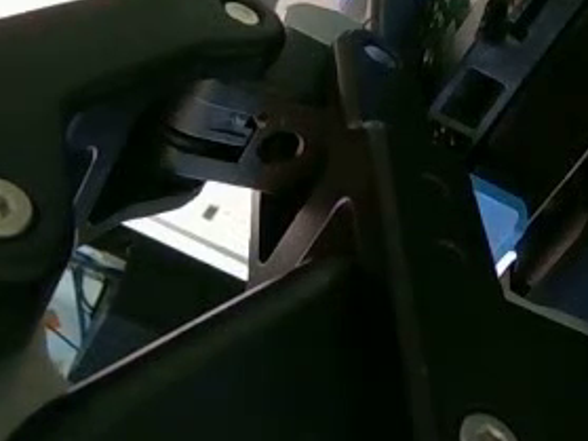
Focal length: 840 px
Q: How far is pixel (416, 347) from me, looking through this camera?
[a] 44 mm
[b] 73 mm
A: b
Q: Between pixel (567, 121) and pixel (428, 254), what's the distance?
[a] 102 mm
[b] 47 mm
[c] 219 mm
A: b
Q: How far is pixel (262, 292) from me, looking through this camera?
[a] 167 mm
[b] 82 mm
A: b
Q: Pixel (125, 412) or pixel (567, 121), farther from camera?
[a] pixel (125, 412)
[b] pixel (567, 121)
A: b
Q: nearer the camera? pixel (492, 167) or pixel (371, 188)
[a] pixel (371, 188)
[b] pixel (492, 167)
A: a
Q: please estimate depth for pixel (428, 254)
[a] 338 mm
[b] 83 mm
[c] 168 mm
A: b
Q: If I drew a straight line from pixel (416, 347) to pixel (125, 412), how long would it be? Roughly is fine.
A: 24 mm
